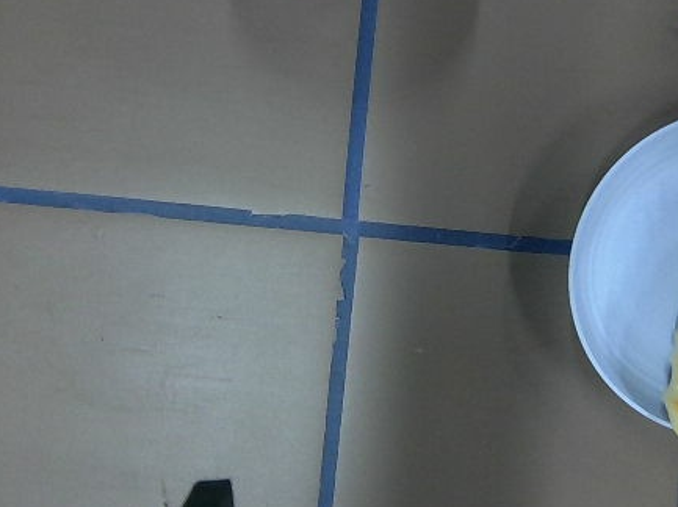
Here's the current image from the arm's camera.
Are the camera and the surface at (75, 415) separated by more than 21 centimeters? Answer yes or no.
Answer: yes
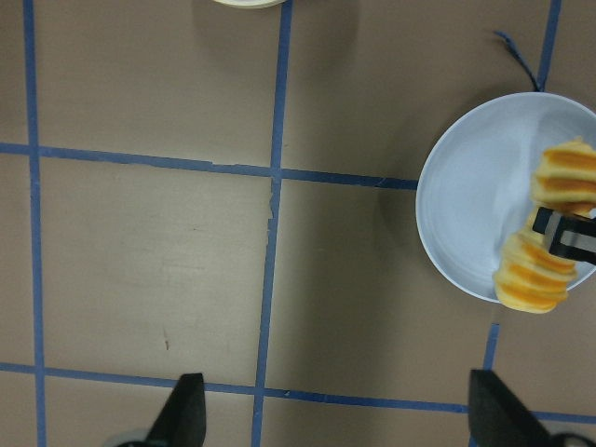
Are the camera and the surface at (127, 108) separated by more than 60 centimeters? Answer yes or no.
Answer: no
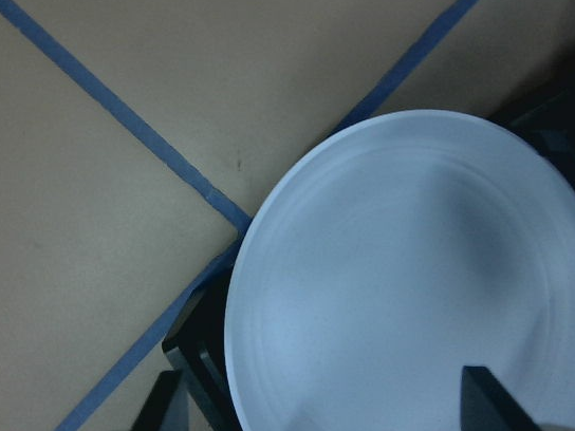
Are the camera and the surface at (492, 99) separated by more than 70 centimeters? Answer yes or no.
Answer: no
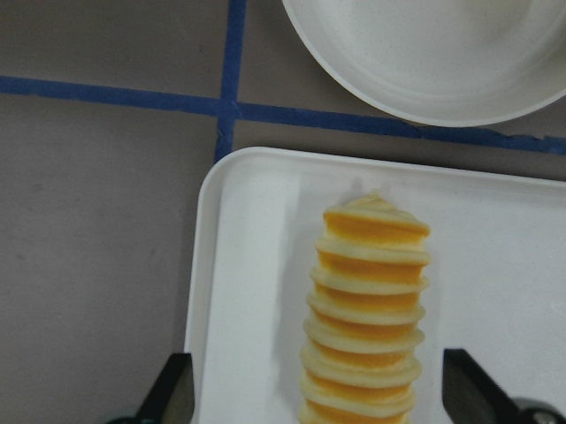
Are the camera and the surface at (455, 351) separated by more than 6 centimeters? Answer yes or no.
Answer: yes
